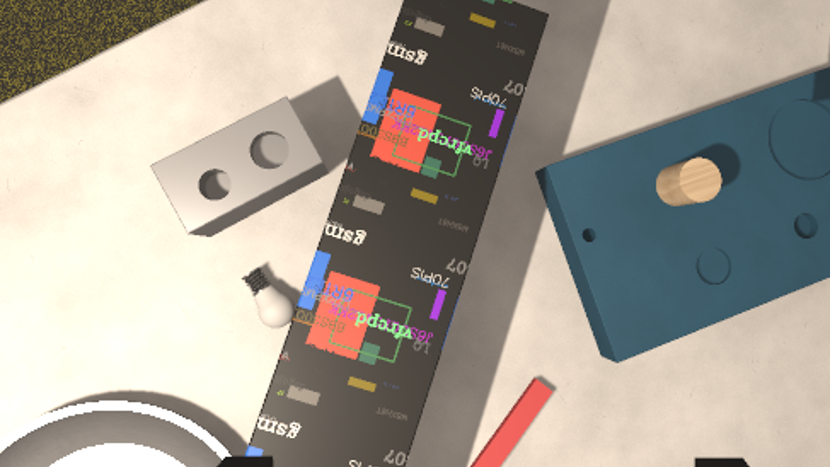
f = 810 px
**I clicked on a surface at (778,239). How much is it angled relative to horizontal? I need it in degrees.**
roughly 0 degrees

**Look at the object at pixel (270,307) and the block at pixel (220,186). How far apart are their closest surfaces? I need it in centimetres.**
roughly 2.8 cm

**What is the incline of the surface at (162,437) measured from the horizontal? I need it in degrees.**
roughly 21 degrees

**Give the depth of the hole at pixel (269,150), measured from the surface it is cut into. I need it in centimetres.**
roughly 1.1 cm

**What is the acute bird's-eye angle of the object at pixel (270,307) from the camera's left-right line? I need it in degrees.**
roughly 55 degrees

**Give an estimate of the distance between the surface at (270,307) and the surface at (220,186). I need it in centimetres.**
roughly 7.0 cm

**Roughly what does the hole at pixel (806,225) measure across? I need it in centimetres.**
roughly 1.5 cm

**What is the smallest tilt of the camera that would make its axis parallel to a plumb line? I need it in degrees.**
roughly 4 degrees

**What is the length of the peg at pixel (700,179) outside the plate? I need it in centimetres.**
roughly 3.5 cm

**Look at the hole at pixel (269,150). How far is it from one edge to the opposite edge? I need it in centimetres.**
roughly 1.9 cm

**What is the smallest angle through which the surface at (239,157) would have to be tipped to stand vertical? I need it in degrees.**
roughly 90 degrees

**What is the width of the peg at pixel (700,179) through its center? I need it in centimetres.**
roughly 2.3 cm

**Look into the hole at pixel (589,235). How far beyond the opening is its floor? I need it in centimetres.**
roughly 1.4 cm

